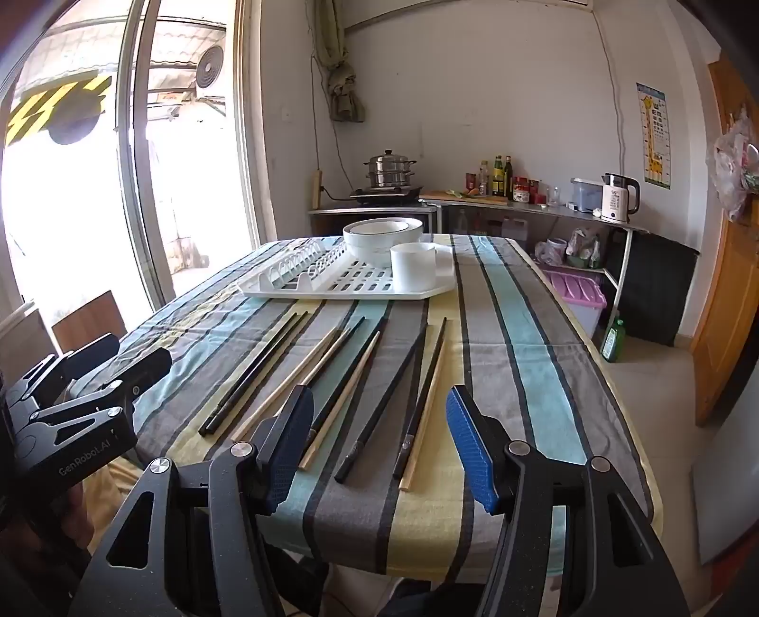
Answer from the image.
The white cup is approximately 6.5 cm in width.
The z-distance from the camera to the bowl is 48.9 cm.
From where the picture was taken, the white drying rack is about 49.0 cm away.
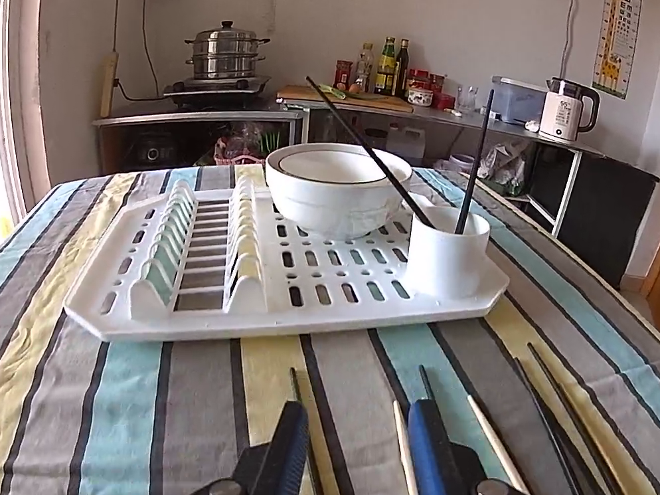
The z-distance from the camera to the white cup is 32.4 cm.
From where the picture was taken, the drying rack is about 35.0 cm away.
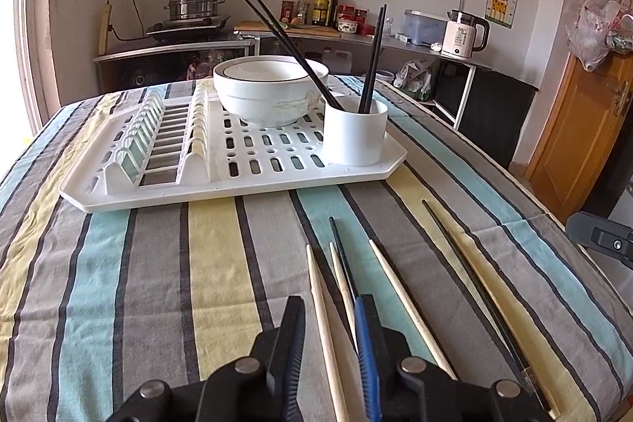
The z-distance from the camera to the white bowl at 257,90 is 32.6 cm.
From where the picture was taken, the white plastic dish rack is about 33.1 cm away.
